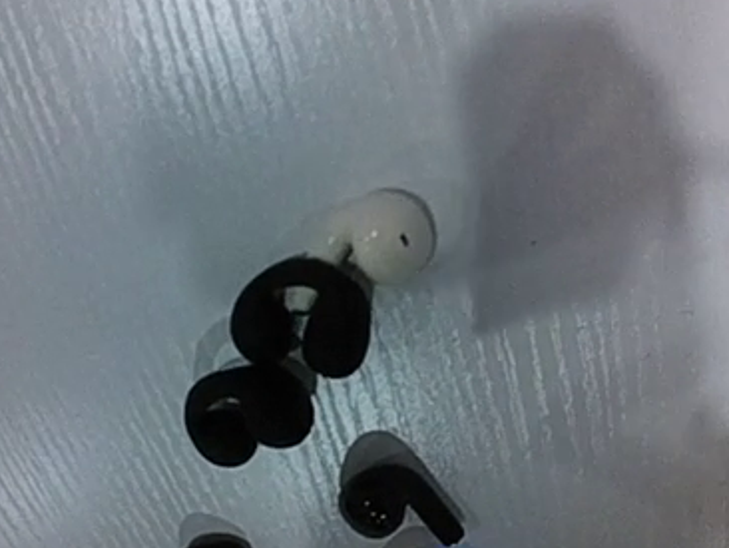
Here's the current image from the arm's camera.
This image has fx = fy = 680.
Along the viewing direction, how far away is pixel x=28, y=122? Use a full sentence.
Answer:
From the viewpoint of this photo, pixel x=28, y=122 is 0.12 m away.
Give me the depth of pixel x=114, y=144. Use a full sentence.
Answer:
Seen from the camera, pixel x=114, y=144 lies at a depth of 0.13 m.
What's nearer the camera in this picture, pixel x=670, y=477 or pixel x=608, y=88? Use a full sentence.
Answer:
Of pixel x=670, y=477 and pixel x=608, y=88, the lower depth value goes to pixel x=608, y=88.
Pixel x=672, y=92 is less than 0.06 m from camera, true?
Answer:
no
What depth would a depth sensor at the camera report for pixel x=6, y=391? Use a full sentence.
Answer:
From the lens, pixel x=6, y=391 is about 0.14 m away.
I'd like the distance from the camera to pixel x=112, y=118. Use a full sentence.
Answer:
The camera sees pixel x=112, y=118 at a depth of 0.12 m.
